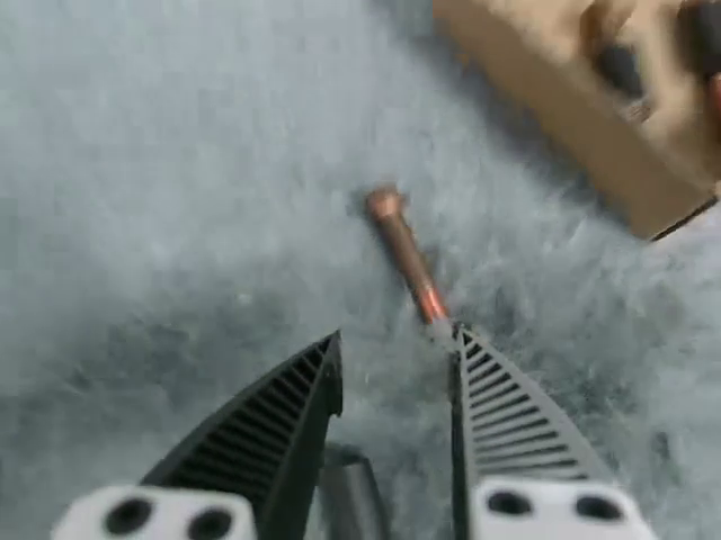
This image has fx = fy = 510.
* **the spot at (234, 208) depth (from camera):** 23.1 centimeters
* **estimated depth of the spot at (403, 80):** 25.2 centimeters
* **camera range to the spot at (388, 304):** 21.3 centimeters
